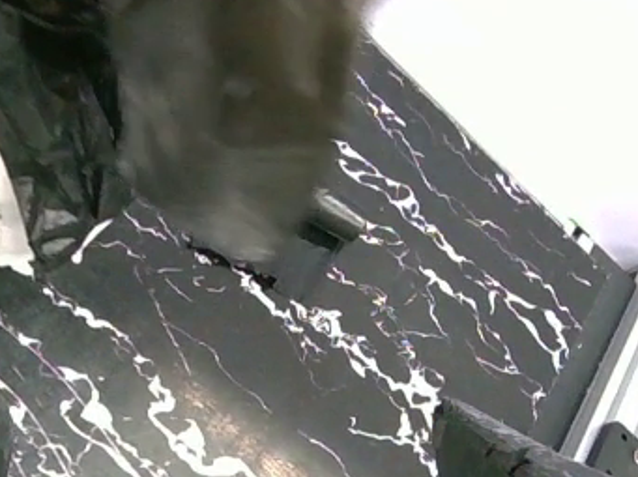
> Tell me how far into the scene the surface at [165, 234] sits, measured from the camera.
0.498 m
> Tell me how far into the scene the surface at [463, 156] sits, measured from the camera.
0.681 m
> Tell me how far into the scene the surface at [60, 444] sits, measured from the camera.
0.402 m
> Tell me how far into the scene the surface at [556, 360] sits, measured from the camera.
0.628 m
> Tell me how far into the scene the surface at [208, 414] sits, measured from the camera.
0.455 m
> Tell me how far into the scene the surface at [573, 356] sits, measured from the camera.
0.642 m
